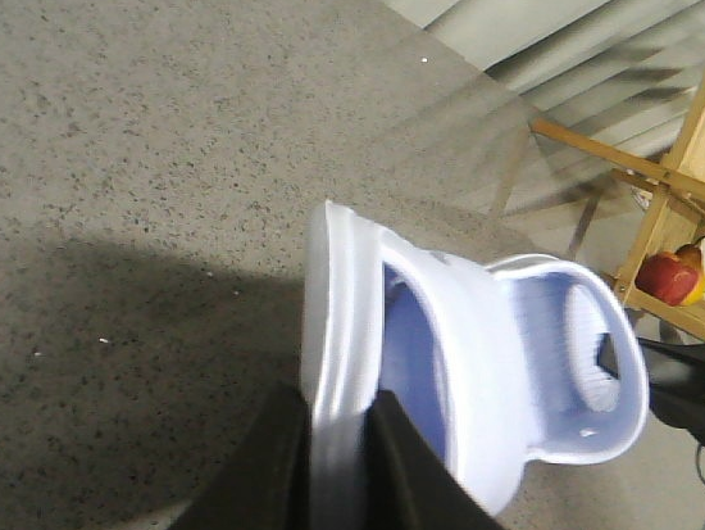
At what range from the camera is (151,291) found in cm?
26.8

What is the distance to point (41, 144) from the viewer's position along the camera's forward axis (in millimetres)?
250

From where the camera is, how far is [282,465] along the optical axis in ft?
0.279

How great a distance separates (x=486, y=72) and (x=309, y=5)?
411 mm

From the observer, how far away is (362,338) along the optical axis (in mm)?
119

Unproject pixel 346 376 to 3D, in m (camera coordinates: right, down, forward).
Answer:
(-0.001, 0.019, 0.110)

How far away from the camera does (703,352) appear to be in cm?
38.9

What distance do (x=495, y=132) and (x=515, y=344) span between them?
60.3 centimetres

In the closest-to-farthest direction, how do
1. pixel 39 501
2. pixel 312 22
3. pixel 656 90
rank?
pixel 39 501 → pixel 312 22 → pixel 656 90

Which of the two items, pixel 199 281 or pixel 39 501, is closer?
pixel 39 501

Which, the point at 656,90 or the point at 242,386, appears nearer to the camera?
the point at 242,386

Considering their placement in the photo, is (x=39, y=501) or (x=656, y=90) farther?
(x=656, y=90)

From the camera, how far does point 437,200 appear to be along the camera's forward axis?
55.7 cm

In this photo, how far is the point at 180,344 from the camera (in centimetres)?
27.0

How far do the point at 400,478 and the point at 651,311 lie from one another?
0.881 metres

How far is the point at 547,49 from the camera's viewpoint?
84.5 centimetres

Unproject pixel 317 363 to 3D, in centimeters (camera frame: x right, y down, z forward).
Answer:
(-0.6, 1.8, 11.6)

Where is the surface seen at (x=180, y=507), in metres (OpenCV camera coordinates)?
(-0.066, 0.093, 0.244)

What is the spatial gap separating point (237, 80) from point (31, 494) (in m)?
0.254

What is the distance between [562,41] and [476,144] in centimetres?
25.4

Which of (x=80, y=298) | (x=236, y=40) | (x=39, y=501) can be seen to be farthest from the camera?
(x=236, y=40)

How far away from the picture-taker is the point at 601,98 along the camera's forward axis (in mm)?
1092

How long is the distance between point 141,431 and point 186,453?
0.022 metres
